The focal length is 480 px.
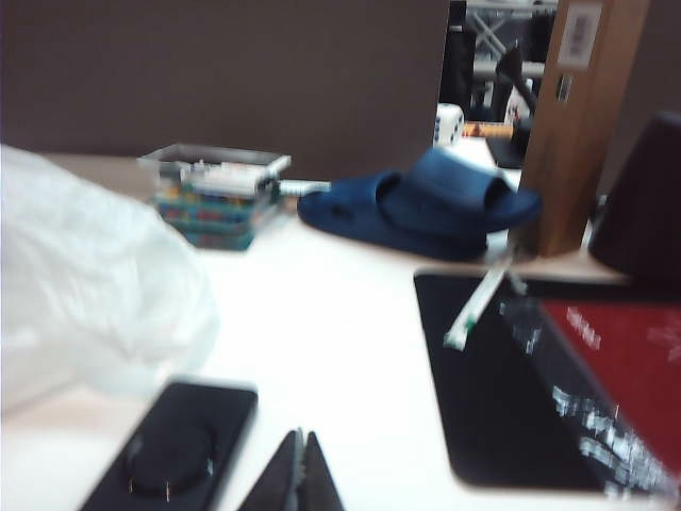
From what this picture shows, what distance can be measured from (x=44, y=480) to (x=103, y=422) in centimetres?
5.2

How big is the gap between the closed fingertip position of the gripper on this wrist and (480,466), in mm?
259

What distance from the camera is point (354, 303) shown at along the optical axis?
49.2 centimetres

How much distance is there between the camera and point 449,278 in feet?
1.773

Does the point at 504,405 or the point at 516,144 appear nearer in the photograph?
the point at 504,405

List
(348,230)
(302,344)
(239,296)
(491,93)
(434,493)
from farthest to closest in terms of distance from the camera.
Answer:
(491,93) → (348,230) → (239,296) → (302,344) → (434,493)

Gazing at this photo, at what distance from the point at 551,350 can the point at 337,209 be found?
319 mm

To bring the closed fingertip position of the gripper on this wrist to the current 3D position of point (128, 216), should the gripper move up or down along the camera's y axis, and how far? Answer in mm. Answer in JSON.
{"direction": "up", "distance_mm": 70}

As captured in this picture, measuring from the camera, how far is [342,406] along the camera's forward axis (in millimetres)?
360

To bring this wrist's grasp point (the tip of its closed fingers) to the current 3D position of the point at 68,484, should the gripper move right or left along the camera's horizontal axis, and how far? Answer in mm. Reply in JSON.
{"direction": "left", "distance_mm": 158}

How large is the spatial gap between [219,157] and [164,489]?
49.7cm

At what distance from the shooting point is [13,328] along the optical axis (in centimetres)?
32.1

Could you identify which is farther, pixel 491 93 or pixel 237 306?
pixel 491 93

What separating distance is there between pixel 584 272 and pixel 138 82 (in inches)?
26.34

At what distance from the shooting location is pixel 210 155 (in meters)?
0.684

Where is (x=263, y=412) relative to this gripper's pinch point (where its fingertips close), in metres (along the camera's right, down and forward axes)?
(-0.052, 0.078, 0.256)

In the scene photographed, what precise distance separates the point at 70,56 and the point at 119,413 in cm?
59.3

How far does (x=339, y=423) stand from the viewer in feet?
1.135

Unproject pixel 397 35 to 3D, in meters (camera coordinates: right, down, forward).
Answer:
(0.071, -0.306, 0.680)

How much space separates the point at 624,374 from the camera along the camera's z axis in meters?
0.396

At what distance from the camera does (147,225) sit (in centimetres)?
43.0

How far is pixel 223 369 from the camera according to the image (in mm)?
393

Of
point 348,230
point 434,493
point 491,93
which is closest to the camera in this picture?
point 434,493

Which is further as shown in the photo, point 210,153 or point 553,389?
point 210,153

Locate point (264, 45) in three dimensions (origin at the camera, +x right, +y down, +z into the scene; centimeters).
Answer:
(-11.7, -29.7, 69.2)

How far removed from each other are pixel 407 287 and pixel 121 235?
28.6cm

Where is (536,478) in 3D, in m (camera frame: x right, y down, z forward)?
(0.120, 0.142, 0.307)
